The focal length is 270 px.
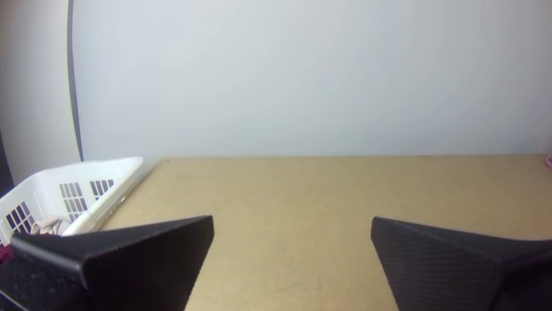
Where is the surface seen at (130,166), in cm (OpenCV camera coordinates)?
(-29.8, 2.2, 49.9)

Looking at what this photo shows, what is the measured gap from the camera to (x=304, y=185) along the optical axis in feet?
1.469

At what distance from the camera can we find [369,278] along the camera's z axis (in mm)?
245

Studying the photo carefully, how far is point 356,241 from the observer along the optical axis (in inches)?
11.97

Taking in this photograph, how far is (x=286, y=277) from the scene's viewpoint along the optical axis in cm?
25.4

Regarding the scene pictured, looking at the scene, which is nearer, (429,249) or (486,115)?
(429,249)

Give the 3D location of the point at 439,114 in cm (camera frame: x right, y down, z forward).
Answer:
(45.7, -11.7, 65.6)

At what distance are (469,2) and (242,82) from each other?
69.1 centimetres

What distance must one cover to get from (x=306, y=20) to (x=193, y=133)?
404 mm

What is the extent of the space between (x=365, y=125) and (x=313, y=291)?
0.524 m

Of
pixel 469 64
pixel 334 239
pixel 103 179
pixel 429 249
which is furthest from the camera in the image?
pixel 469 64

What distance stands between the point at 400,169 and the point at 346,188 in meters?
0.149

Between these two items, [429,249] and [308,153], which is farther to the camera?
[308,153]

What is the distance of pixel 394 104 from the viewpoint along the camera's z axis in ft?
2.138

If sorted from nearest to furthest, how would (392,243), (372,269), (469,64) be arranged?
(392,243)
(372,269)
(469,64)

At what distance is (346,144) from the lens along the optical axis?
0.692 meters

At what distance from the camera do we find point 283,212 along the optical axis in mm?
371

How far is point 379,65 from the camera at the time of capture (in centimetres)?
61.9

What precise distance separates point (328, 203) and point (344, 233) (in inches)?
3.03

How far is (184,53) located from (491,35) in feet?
2.903

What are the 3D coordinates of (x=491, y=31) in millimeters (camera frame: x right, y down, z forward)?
(646, -380, 558)

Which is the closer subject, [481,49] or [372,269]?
[372,269]

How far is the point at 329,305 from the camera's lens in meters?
0.216
